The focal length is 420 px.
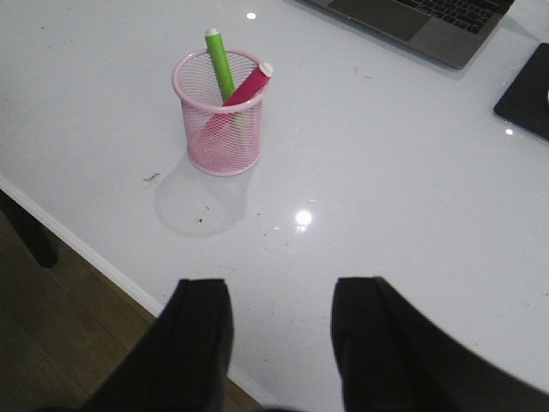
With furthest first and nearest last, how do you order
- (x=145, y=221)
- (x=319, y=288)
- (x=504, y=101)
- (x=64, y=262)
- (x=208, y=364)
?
1. (x=64, y=262)
2. (x=504, y=101)
3. (x=145, y=221)
4. (x=319, y=288)
5. (x=208, y=364)

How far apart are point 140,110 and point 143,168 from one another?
0.297 feet

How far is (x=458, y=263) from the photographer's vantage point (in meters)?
0.408

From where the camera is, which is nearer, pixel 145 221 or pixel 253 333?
pixel 253 333

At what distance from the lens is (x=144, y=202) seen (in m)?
0.426

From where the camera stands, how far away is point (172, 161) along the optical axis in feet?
1.505

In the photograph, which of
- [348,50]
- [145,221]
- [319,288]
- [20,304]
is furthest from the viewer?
[20,304]

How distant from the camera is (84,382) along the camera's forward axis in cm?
103.8

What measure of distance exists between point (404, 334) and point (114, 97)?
499 millimetres

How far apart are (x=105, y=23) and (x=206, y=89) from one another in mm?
261

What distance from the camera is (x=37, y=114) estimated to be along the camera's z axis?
1.600 feet

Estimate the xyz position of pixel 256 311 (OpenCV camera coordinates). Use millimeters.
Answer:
(-13, 100, 368)

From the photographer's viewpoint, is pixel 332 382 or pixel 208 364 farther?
pixel 332 382

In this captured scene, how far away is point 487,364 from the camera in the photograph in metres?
0.076

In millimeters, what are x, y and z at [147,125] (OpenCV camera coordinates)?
(-143, -81, 488)

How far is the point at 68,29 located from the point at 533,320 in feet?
2.120

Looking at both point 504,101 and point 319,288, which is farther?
point 504,101

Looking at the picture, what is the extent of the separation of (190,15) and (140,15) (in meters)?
0.070

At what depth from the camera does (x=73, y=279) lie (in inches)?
46.79

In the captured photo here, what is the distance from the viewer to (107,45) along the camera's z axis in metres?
0.568

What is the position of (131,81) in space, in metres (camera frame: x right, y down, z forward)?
(-0.175, -0.143, 0.530)

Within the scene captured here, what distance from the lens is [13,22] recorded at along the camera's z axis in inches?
23.00

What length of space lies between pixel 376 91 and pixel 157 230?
1.079ft
